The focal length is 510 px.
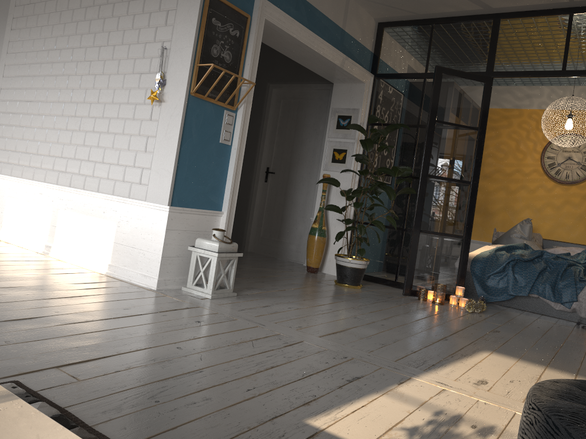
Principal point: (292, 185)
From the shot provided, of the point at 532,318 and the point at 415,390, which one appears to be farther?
the point at 532,318

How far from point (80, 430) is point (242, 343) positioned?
3.93ft

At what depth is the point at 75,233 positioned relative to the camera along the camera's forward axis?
163 inches

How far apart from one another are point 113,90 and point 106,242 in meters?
1.20

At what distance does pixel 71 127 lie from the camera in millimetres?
4294

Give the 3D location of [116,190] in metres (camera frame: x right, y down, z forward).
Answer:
(-1.35, 0.04, 3.88)

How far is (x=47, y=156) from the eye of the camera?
445 centimetres

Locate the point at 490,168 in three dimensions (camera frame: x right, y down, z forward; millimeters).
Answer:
(2988, -243, 7653)

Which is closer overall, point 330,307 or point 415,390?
point 415,390

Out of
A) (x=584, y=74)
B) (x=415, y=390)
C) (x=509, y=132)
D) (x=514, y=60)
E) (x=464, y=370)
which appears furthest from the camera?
(x=509, y=132)

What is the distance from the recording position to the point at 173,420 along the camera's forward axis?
1.63 meters

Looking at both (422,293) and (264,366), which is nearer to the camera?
(264,366)

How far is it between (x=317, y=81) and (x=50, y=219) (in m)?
3.58

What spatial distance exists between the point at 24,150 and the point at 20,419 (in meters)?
4.75

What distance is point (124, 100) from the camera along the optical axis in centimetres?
395

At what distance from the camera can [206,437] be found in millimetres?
1556

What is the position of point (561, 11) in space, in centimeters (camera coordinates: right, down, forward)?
(259, -167, 489)

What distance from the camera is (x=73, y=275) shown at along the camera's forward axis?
11.9ft

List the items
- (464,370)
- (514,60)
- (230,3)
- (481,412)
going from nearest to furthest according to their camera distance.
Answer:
(481,412), (464,370), (230,3), (514,60)

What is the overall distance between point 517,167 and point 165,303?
6.00m

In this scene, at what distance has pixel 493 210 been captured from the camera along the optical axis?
756 cm

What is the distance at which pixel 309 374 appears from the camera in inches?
89.7

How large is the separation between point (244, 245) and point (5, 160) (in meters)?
3.08
